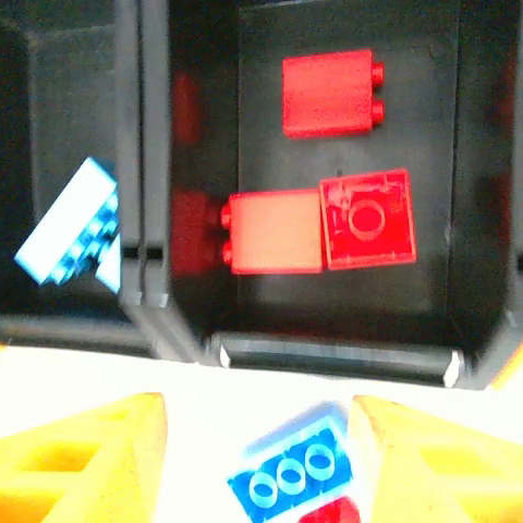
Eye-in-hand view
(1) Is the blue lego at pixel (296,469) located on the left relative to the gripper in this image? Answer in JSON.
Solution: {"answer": false}
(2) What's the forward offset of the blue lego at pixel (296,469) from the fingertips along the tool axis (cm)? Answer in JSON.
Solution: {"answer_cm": 6.4}
